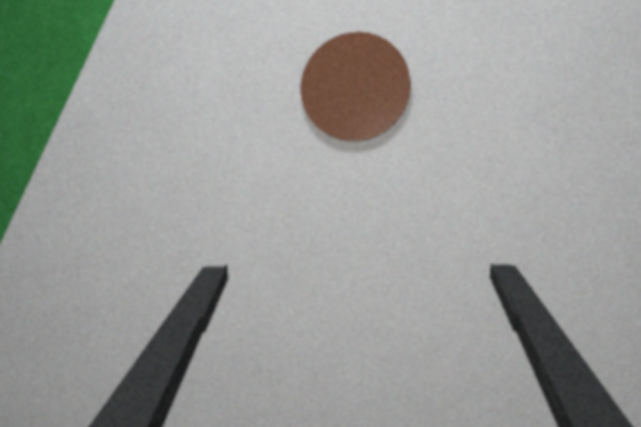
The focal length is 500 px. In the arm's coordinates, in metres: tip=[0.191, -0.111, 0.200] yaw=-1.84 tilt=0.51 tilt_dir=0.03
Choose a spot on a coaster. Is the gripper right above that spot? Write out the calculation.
Coaster: at (355, 86)
Going straight down, the gripper lands at: (409, 245)
Gap right in the image ≈ -0.041 m
Gap up in the image ≈ 0.131 m
Image right, in the arm's axes = (cos(yaw), sin(yaw)) = (cos(-1.84), sin(-1.84)) = (-0.266, -0.964)
Image up, in the arm's axes = (-sin(yaw), cos(yaw)) = (0.964, -0.266)
Move = gap right × image right + gap up × image up = -0.041 × (-0.266, -0.964) + 0.131 × (0.964, -0.266) = (0.137, 0.005) m
Target = tip + move = (0.191, -0.111) + (0.137, 0.005) = (0.328, -0.106) m
Distance to move = √(0.137² + 0.005²) = 0.137 m
Lined up (within 0.02 m)? 0.137 ≥ 0.02, so no
